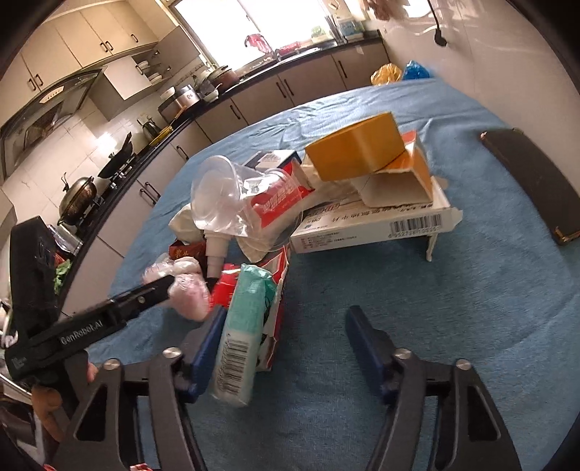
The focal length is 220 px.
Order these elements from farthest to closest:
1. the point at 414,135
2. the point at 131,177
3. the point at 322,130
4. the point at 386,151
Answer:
the point at 131,177 → the point at 322,130 → the point at 414,135 → the point at 386,151

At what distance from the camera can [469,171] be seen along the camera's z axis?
0.487 feet

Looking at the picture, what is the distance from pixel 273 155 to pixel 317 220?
12.1 cm

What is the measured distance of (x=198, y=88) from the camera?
1.406 metres

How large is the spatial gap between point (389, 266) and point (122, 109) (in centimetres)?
212.7

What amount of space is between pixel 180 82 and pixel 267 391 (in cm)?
242.6

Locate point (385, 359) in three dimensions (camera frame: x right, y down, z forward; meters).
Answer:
(0.038, 0.041, 0.071)

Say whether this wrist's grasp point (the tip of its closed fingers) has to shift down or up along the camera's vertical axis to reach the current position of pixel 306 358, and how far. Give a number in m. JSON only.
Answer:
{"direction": "down", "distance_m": 0.033}

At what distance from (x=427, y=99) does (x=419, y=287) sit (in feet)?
1.130

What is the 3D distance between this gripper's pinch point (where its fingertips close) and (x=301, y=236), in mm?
54

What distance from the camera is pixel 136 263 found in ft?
1.090

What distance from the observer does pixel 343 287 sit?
0.492 feet

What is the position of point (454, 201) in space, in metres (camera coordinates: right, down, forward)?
(0.141, -0.040, 0.143)

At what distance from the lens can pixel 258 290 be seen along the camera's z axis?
0.116m

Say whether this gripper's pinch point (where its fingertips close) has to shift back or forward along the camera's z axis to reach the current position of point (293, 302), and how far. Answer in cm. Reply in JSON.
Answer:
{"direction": "forward", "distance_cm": 3.1}

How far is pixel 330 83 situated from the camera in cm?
107.3

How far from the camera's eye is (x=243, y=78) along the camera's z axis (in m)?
1.478

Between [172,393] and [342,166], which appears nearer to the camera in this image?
[172,393]

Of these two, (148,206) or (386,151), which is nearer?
(386,151)

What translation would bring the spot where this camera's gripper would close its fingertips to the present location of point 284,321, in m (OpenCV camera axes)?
(-0.002, 0.015, 0.025)

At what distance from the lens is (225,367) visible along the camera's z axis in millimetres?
97

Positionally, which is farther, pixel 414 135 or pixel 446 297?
pixel 414 135

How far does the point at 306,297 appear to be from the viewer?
15.9 centimetres

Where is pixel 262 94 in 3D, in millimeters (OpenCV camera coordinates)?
(-148, -1029, 1204)

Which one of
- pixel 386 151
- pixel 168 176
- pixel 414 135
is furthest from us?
pixel 168 176

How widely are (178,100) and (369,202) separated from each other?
175.1 cm

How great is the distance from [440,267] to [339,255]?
0.077 m
